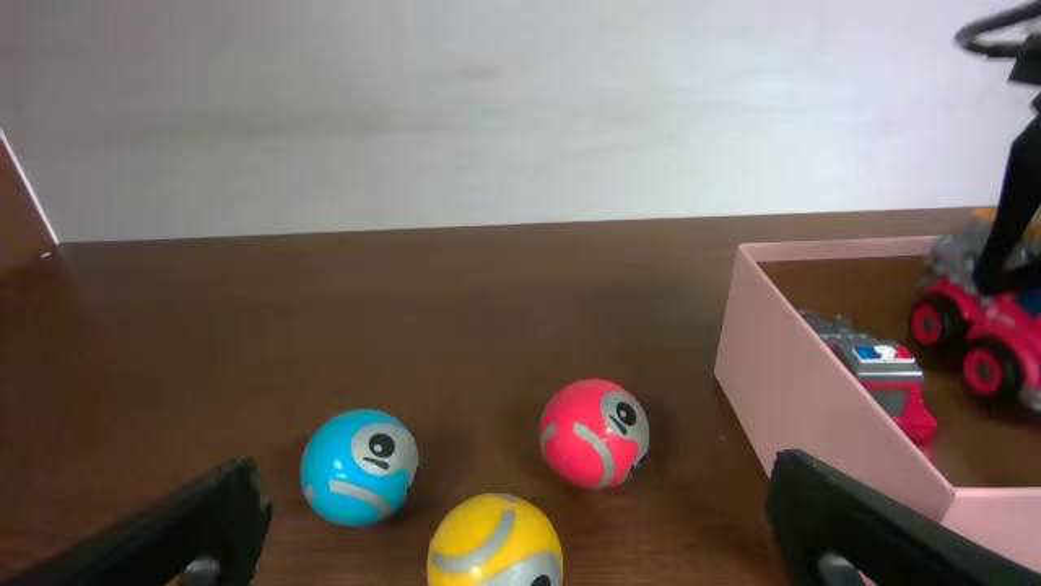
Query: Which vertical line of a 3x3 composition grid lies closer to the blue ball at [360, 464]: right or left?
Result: left
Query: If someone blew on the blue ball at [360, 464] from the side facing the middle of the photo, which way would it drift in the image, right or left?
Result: left
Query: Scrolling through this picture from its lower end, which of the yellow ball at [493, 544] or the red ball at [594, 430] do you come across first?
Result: the yellow ball
